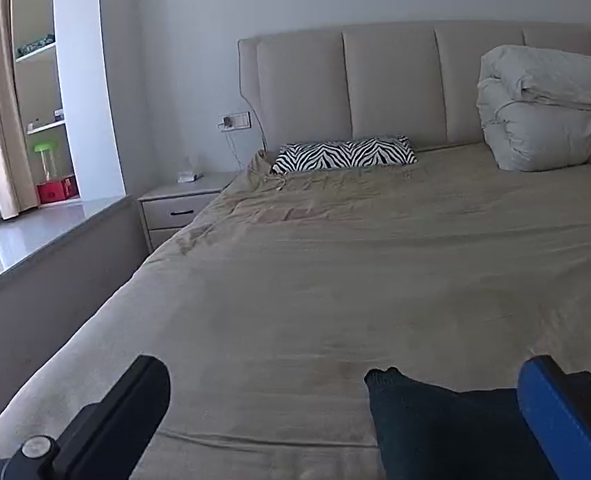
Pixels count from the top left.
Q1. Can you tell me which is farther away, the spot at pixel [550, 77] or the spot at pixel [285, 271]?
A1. the spot at pixel [550, 77]

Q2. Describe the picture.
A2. A dim bedroom with a large bed, a padded headboard, a patterned pillow, folded bedding, a nightstand and a window ledge, with dark gripper fingers at the bottom.

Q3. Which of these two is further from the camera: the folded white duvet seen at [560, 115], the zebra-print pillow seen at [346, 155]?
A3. the zebra-print pillow

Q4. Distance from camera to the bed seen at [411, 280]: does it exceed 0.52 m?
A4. yes

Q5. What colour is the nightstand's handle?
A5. The nightstand's handle is black.

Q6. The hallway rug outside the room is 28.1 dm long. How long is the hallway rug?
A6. 28.1 dm.

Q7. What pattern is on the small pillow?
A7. Black and white zebra stripes.

